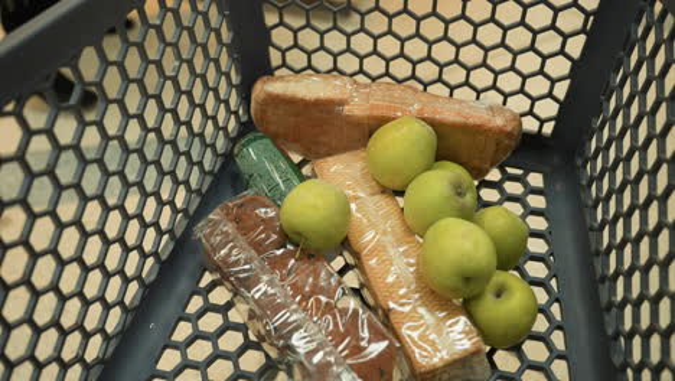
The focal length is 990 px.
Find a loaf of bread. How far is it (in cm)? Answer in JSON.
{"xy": [369, 108], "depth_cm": 102.7}
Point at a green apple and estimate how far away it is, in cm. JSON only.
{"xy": [457, 259], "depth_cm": 88.5}
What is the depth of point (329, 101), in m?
1.026
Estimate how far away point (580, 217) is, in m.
1.026
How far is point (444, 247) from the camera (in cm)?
89.7
